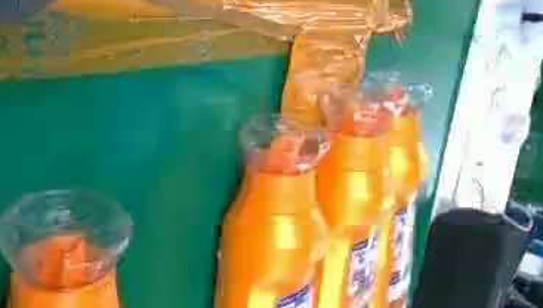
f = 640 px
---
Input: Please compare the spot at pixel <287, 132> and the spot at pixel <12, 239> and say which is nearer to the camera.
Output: the spot at pixel <12, 239>
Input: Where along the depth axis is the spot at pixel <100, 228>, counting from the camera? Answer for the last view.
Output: ~315 mm
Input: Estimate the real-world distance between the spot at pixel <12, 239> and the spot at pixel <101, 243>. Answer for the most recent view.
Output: ~42 mm
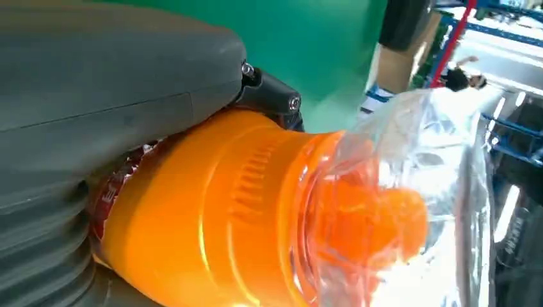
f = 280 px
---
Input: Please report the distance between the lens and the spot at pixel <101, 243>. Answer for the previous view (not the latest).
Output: ~308 mm
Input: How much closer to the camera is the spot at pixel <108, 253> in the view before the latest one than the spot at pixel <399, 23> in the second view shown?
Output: 469 mm
